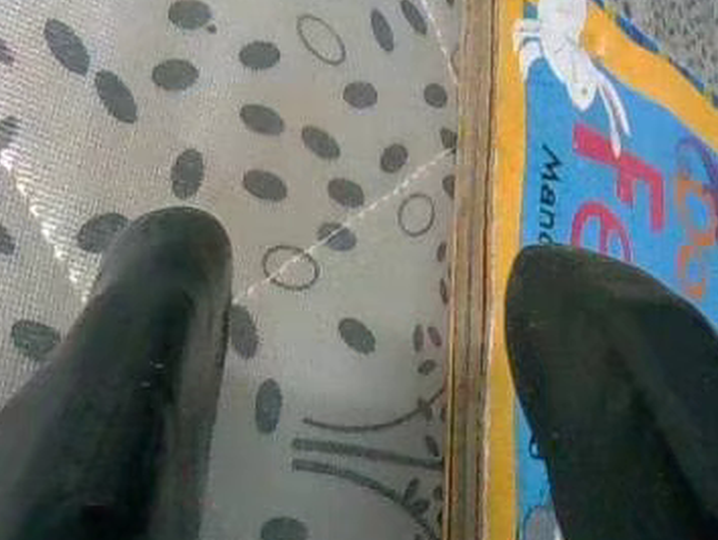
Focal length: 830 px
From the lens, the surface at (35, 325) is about 10.2 centimeters away.
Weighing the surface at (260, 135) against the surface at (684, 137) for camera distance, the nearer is the surface at (260, 135).
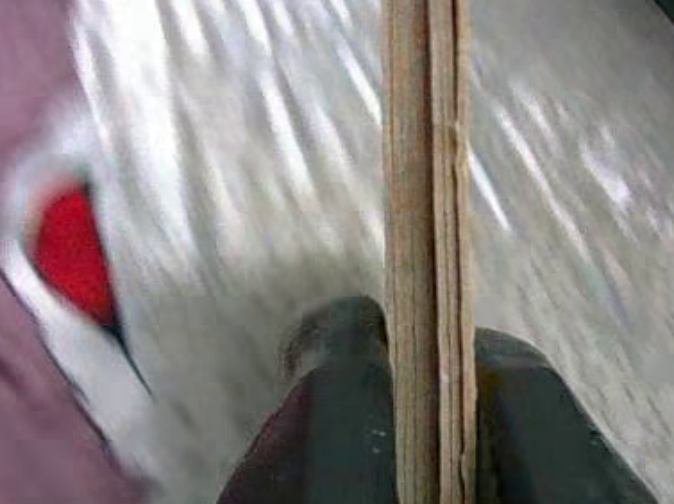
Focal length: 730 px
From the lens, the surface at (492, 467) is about 6.4 centimeters away.
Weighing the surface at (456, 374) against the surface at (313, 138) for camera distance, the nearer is the surface at (456, 374).
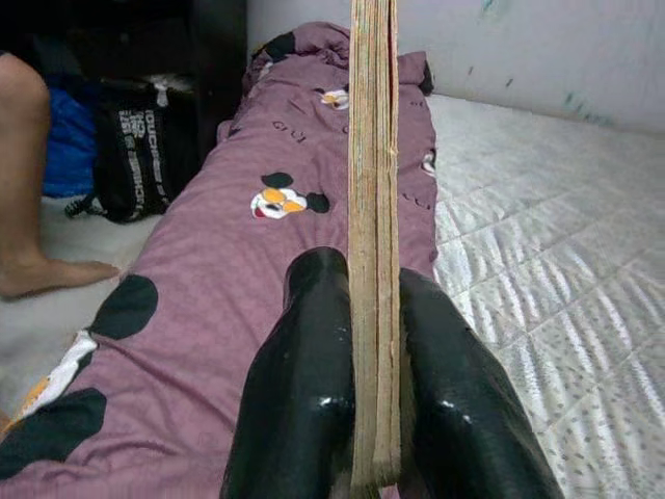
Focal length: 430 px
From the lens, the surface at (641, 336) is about 58.4 centimeters away.
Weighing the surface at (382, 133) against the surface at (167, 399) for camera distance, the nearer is the surface at (382, 133).
